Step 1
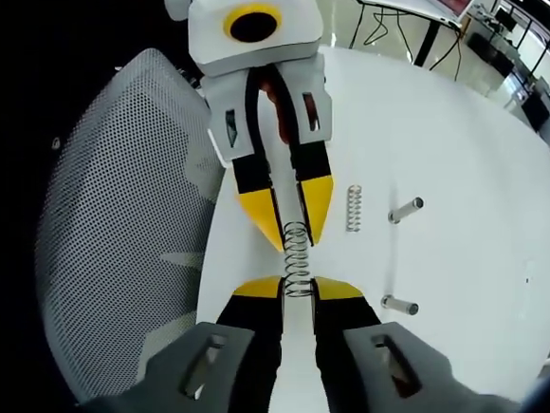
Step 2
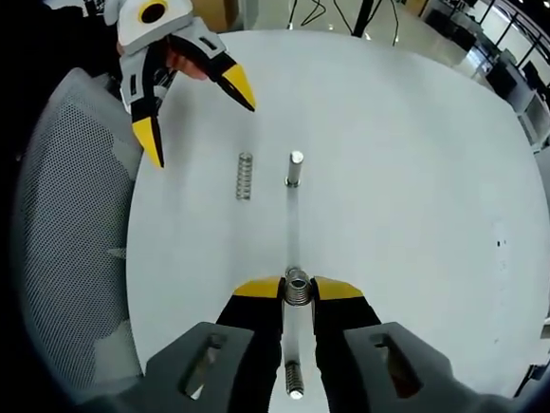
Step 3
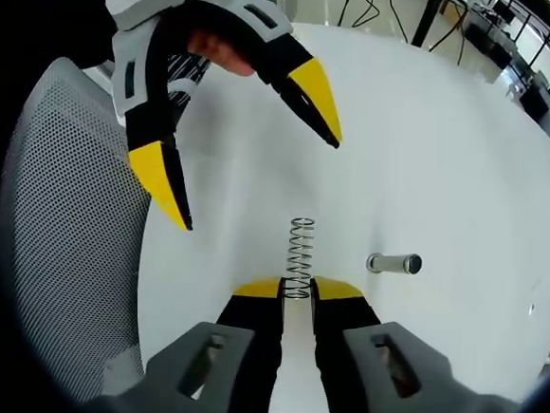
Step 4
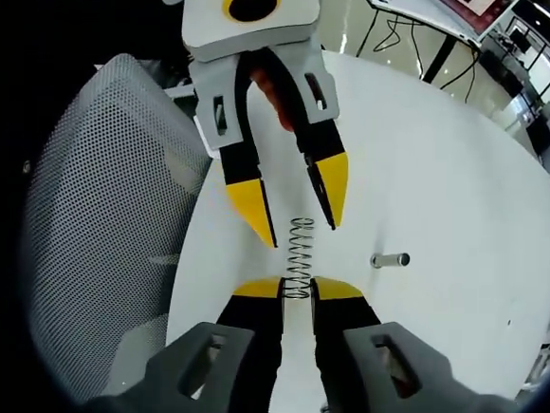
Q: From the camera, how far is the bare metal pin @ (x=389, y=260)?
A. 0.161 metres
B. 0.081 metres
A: A.
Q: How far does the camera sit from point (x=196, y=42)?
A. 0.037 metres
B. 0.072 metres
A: B.
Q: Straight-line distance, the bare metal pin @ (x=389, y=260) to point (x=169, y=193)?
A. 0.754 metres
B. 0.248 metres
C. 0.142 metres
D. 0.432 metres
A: B.
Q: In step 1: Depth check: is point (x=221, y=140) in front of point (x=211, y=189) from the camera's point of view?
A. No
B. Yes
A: B.
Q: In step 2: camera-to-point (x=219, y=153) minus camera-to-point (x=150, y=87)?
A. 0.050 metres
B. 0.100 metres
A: B.
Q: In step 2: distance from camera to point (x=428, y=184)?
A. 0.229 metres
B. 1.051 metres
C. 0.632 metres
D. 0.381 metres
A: A.
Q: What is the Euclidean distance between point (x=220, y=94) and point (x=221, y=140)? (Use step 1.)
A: 0.031 metres
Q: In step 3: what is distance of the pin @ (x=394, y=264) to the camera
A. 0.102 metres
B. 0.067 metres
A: A.
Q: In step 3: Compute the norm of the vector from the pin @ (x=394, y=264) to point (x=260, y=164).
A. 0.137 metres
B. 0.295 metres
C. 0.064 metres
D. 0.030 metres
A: A.
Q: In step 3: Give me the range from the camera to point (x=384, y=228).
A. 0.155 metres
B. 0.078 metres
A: A.
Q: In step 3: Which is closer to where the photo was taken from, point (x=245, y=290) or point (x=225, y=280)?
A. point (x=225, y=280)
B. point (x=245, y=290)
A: B.
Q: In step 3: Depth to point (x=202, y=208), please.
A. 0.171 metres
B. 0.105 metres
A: A.
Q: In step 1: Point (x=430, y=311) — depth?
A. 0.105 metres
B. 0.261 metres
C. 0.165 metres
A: C.
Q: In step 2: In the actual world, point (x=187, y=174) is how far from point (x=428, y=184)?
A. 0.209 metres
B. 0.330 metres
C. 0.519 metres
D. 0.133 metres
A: B.
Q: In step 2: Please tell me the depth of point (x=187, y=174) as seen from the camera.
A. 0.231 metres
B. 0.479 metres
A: A.
